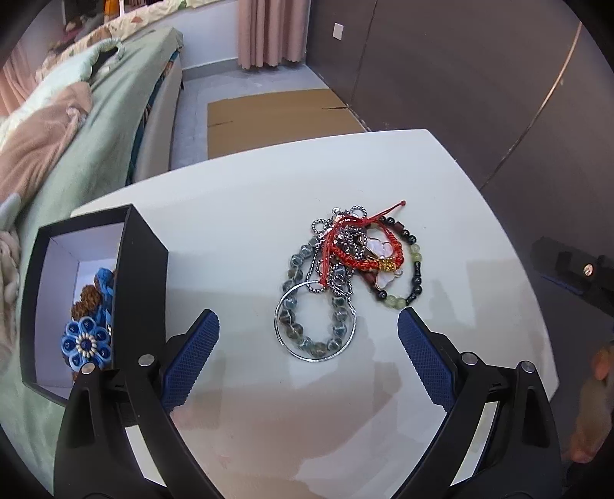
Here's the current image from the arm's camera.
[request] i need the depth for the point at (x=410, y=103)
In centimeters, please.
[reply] About 65.1 cm from the camera.
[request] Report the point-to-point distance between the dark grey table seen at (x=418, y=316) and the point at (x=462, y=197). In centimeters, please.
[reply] I can't find the dark grey table in this picture.
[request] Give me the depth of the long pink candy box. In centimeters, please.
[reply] I can't find the long pink candy box in this picture.
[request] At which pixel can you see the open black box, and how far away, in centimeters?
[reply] (x=142, y=269), 11.2 cm
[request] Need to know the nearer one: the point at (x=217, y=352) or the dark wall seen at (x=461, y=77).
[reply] It looks like the point at (x=217, y=352) is nearer.
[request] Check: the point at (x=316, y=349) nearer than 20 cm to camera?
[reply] Yep.
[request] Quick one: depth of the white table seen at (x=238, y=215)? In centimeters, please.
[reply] It's roughly 17.5 cm from the lens.
